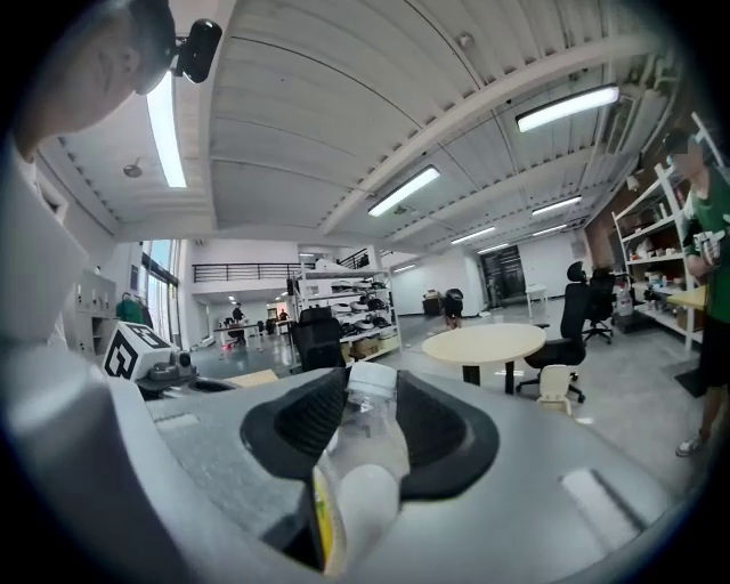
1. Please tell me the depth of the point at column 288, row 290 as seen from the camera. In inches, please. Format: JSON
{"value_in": 108.9}
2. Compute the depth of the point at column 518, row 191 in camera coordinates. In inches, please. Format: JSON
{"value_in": 94.8}
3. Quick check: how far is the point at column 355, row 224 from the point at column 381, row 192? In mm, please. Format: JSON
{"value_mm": 1042}
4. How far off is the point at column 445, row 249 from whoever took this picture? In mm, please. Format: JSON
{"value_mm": 4767}
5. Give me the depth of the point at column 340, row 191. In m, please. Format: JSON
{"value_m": 2.196}
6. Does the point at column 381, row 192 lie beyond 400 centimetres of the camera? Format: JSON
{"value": false}
